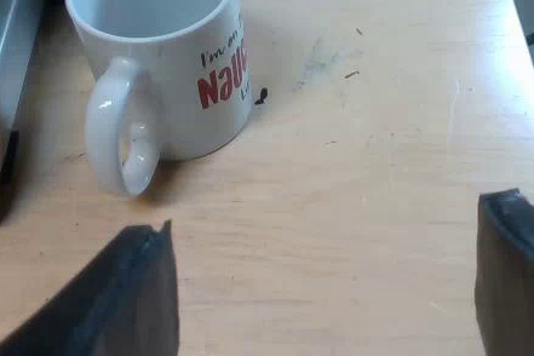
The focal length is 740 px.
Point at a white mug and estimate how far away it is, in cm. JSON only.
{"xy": [153, 6], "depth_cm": 41.5}
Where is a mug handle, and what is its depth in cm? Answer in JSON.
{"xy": [126, 178], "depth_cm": 36.3}
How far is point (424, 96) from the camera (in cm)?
43.2
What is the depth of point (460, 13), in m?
0.47
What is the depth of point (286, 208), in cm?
38.5
